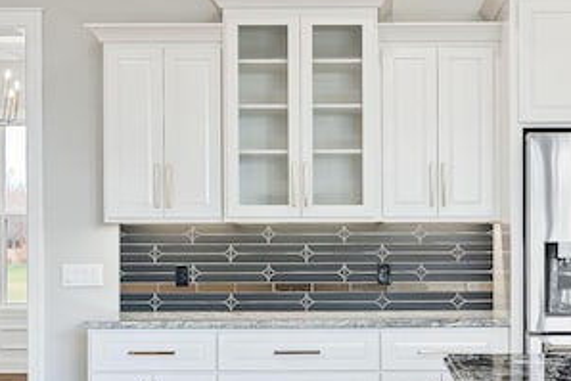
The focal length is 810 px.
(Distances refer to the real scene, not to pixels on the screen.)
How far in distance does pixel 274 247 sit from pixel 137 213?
0.73m

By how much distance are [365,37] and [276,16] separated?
0.43 metres

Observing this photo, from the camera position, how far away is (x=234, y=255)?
430cm

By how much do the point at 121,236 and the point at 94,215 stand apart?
0.56 feet

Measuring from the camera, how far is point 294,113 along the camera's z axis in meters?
3.93

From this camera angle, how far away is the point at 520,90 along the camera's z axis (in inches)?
143

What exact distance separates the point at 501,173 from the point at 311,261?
1.10 metres

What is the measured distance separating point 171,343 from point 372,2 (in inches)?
72.9

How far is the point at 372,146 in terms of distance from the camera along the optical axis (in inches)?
154

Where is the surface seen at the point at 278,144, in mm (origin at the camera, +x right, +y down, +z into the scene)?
(-26, -219, 3974)

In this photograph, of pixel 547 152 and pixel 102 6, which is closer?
pixel 547 152

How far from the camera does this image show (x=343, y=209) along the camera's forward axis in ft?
12.8

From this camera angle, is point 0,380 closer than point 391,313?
No

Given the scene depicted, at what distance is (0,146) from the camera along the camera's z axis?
25.4 feet

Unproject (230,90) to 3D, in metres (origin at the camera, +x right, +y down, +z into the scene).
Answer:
(-0.25, -0.47, 3.94)

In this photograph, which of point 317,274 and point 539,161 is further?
point 317,274

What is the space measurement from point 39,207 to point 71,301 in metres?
0.50

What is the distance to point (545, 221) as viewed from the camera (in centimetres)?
350

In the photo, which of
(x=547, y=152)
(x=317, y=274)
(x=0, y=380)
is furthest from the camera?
(x=0, y=380)

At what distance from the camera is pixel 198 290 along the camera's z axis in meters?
4.30

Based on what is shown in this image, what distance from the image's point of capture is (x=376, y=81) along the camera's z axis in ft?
12.8

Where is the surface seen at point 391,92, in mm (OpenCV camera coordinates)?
(521, -473, 3941)

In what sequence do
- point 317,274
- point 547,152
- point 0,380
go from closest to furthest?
point 547,152 < point 317,274 < point 0,380
